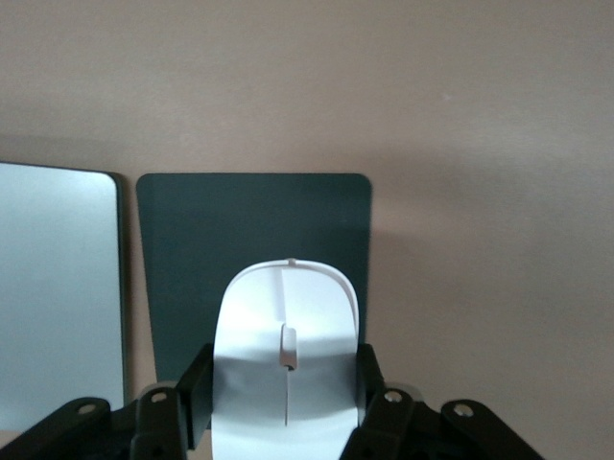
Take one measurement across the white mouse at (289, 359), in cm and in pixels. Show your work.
Physical size: about 5.6 cm
Opposite edges: (214, 358), (355, 360)
Size in pixels = sqrt((355 - 214)^2 + (360 - 358)^2) = 141 px
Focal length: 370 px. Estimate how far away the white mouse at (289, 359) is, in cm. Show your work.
Distance = focal length * physical size / size in pixels = 370 * 5.6 / 141 = 14.7 cm
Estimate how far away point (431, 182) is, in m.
0.256
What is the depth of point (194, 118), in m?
0.247
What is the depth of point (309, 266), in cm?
15.1
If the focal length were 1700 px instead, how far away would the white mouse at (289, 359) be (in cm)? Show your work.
Distance = focal length * physical size / size in pixels = 1700 * 5.6 / 141 = 67.5 cm
